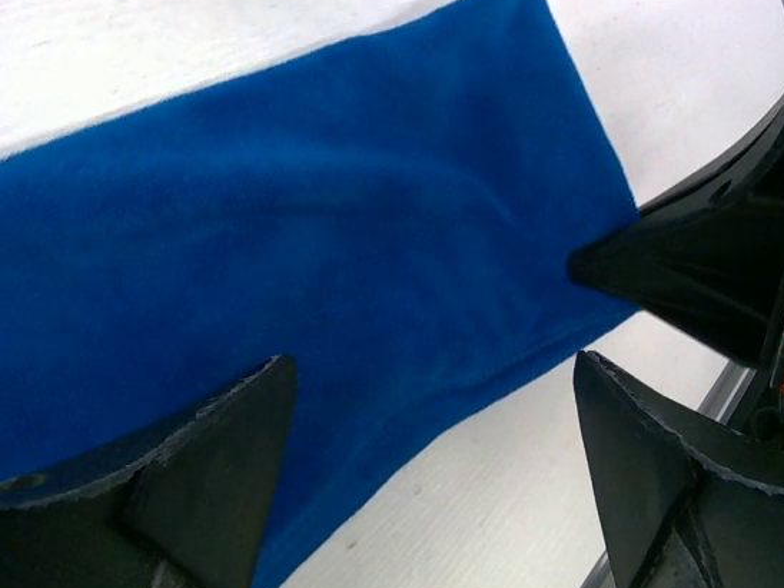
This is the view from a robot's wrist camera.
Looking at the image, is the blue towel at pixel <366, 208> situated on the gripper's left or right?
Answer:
left
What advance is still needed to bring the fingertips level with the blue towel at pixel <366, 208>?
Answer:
6.8 cm
